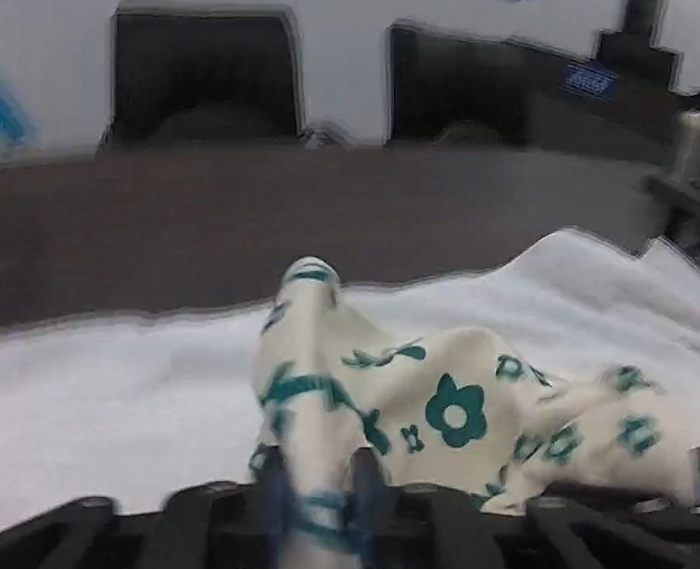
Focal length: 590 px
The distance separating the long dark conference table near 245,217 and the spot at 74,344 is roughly 10.9 inches.
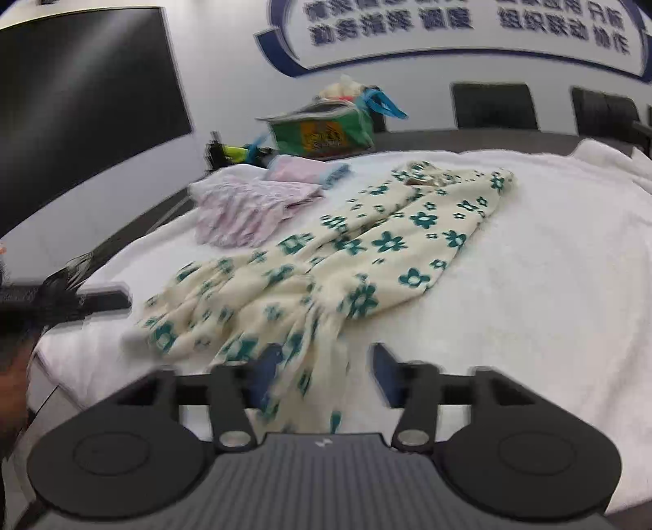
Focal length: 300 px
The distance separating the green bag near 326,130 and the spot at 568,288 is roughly 27.0 inches.
